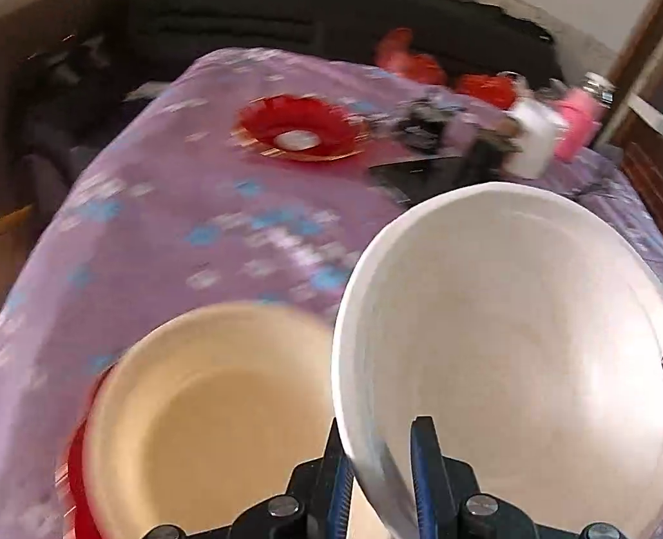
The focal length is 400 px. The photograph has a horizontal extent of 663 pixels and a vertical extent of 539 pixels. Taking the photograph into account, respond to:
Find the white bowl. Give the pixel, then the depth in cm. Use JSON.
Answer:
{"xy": [509, 355], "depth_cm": 15.2}

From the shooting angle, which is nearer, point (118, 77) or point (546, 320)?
point (546, 320)

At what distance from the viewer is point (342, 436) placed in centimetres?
10.0

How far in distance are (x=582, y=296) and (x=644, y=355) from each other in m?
0.04

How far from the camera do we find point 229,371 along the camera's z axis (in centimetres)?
22.6

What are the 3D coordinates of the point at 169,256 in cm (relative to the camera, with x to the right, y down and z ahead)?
(-15.0, -1.5, 34.6)

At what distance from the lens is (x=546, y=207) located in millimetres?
147

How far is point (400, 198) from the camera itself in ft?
1.52

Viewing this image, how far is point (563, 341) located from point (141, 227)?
1.202ft

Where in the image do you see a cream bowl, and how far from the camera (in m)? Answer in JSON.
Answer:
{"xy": [213, 438], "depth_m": 0.211}

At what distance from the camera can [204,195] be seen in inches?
16.04

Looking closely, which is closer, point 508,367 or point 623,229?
point 508,367

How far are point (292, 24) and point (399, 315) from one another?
1.65 m

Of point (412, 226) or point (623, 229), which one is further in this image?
point (623, 229)

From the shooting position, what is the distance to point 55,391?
0.24m

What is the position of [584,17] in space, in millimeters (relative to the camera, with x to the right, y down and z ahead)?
(1222, -1390, 1452)

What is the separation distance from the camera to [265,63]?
2.271ft

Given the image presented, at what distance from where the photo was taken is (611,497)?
112 millimetres

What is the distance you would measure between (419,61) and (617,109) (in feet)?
3.40
